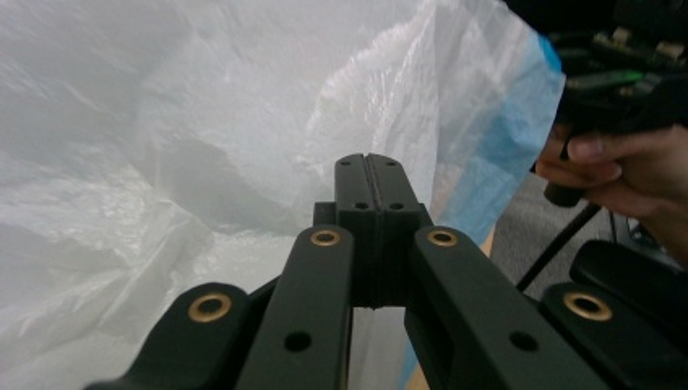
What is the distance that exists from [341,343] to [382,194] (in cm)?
4.9

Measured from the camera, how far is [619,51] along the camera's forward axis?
0.181m

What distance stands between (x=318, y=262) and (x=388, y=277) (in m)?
0.028

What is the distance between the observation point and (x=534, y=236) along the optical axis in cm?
136.5

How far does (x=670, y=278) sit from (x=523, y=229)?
1062 millimetres

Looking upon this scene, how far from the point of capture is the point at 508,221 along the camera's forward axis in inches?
55.15

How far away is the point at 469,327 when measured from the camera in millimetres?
52

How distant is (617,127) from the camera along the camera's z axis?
0.566ft

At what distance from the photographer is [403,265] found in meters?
0.089

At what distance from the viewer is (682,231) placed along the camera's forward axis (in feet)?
0.789

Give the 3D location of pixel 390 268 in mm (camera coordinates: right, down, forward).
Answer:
(12, 19, 89)

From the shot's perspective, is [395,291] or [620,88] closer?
[395,291]

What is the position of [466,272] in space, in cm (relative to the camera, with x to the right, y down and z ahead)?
(2.3, 1.4, 6.5)

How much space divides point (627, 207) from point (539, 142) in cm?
12.2

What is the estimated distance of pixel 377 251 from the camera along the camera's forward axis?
0.285 feet

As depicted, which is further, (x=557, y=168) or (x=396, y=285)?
(x=557, y=168)

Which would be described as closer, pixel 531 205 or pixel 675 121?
pixel 675 121

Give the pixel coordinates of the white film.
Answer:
[244,163]
